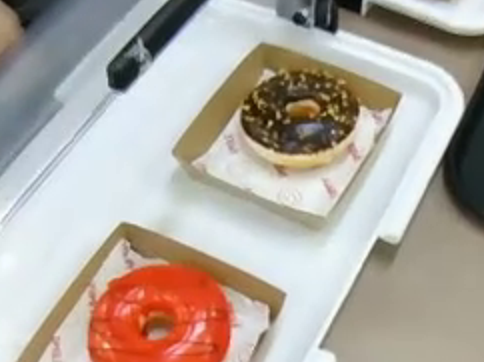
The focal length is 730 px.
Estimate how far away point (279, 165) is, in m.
0.55
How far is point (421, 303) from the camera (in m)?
0.50
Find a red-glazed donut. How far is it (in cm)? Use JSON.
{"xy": [161, 319], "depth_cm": 47.6}
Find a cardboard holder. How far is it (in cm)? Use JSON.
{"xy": [375, 95], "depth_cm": 57.5}
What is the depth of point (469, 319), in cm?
48.9
